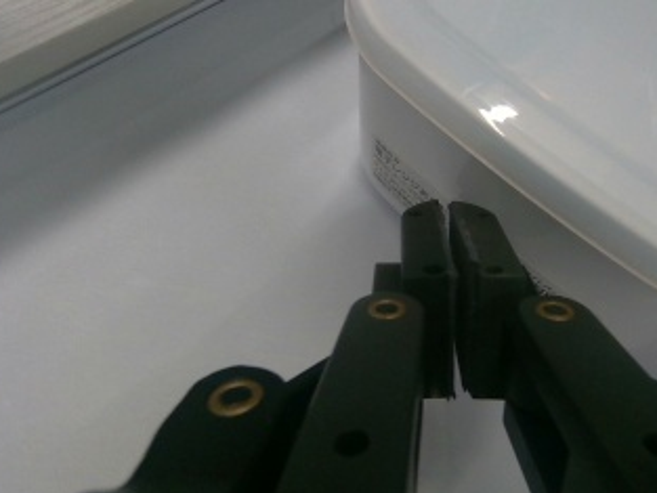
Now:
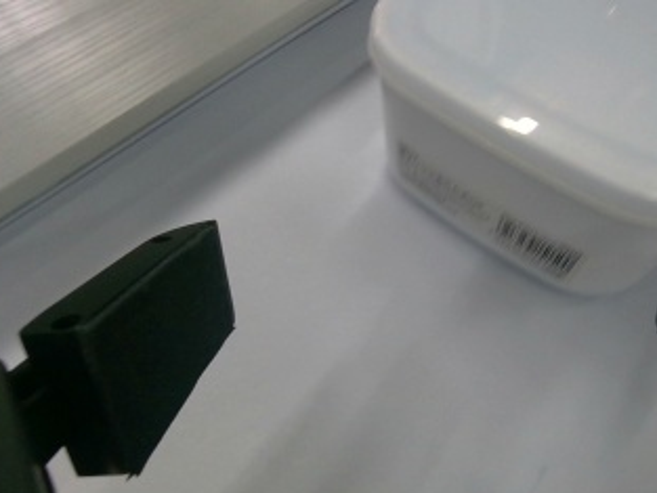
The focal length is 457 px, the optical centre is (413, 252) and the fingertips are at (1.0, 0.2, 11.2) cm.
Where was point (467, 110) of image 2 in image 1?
[455, 101]
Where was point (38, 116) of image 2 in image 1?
out of view
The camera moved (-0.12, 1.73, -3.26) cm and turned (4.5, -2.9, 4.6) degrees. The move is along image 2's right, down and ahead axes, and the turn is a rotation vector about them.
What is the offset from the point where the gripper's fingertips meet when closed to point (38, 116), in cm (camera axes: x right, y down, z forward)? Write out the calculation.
In image 1: out of view, so can't triangulate
Estimated depth ~ 17.4 cm
Right of the camera = (x - centre x) * depth / focal length = (38 - 413) * 17.4 / 457 = -14.3 cm
Down from the camera = (y - centre y) * depth / focal length = (116 - 252) * 17.4 / 457 = -5.2 cm
Offset = (right, down, depth) - fingertips = (-14.3, -5.2, 17.4) - (1.0, 0.2, 11.2) = (-15.3, -5.4, 6.2) cm
Between the fingers? no
